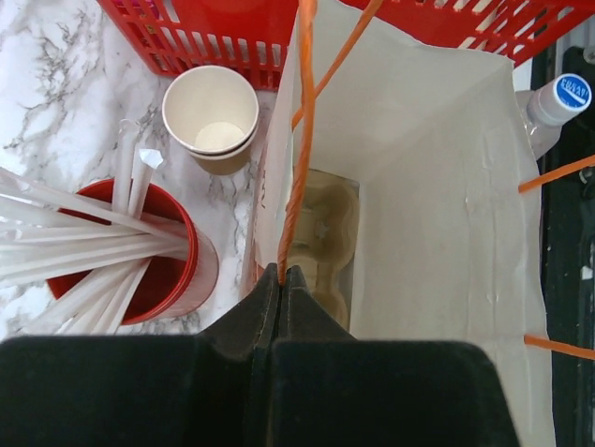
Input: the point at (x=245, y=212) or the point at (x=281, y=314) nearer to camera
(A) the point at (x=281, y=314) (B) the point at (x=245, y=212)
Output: A
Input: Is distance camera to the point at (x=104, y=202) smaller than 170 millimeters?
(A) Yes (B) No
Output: B
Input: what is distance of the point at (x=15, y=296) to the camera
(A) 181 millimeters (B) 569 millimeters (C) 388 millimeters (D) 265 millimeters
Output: C
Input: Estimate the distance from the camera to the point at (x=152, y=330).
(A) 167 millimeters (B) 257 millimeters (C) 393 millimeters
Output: C
